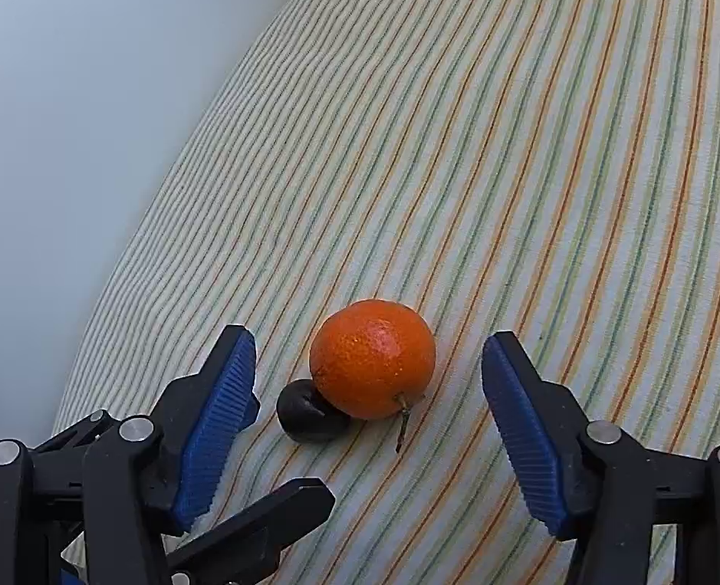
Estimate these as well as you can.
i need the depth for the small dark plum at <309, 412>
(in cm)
The depth is 13.3cm.
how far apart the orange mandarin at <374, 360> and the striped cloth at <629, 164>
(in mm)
Best guess: 89mm.
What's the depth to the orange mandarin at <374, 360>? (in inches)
4.6in, roughly.
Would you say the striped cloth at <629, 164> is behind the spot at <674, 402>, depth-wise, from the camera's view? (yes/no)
Yes
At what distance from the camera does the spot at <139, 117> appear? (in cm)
24.3cm.
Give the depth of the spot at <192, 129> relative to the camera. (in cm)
Its depth is about 26.9cm.
